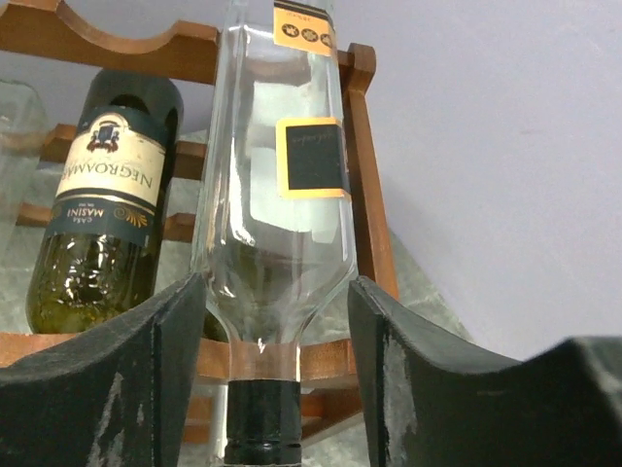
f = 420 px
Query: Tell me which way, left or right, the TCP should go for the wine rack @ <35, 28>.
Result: Left.
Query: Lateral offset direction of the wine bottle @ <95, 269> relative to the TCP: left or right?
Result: Left.
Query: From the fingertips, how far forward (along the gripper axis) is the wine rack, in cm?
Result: Around 18.0cm.
